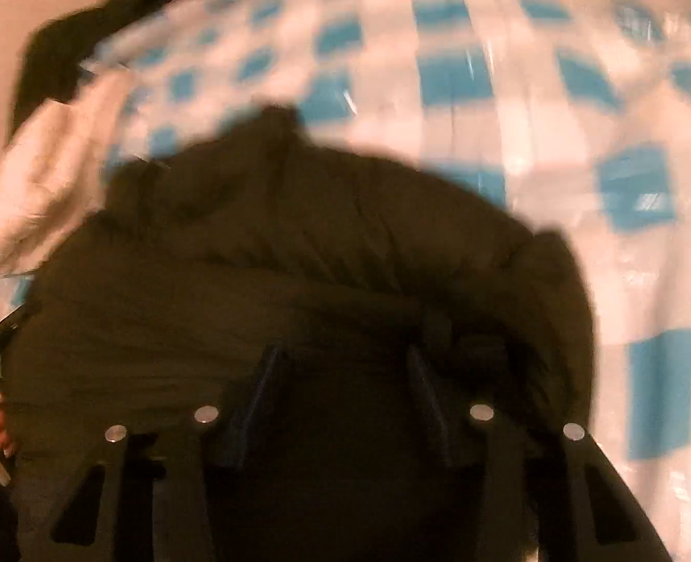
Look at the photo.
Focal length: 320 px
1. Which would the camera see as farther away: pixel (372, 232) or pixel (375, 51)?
pixel (375, 51)
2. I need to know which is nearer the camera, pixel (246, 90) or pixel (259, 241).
pixel (259, 241)
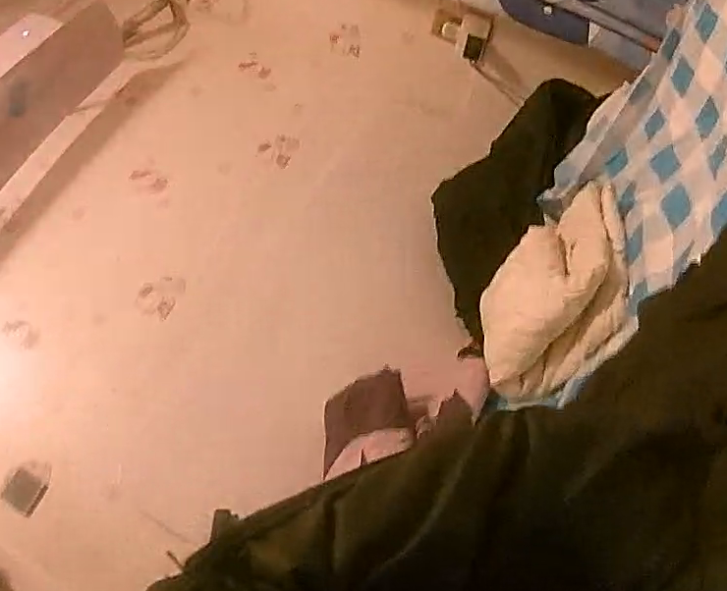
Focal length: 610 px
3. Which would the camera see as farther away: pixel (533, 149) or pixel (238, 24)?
pixel (238, 24)
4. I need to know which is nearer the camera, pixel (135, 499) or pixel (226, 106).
pixel (135, 499)
